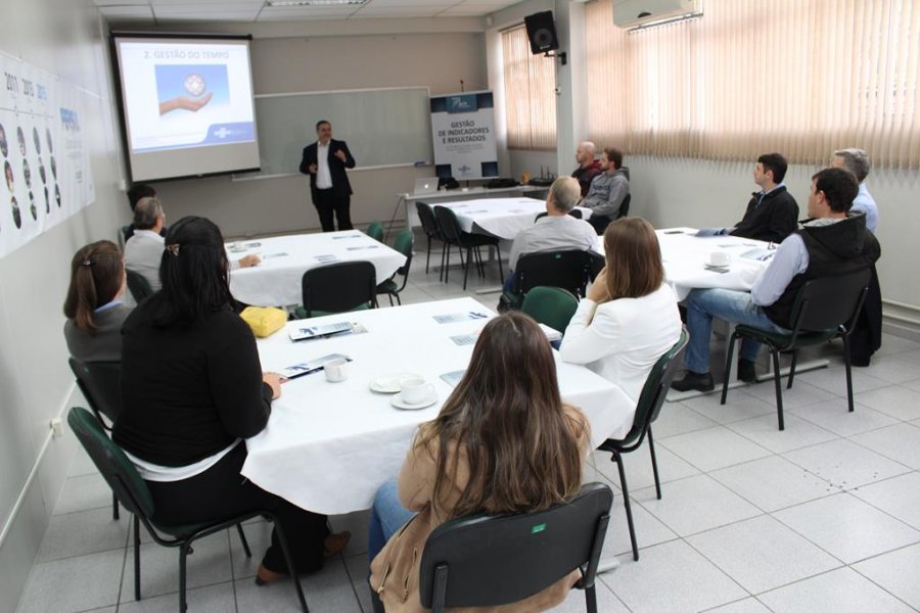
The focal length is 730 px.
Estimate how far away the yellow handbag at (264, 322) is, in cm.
306.6
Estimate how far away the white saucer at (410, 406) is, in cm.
222.7
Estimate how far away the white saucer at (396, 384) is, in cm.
237.9
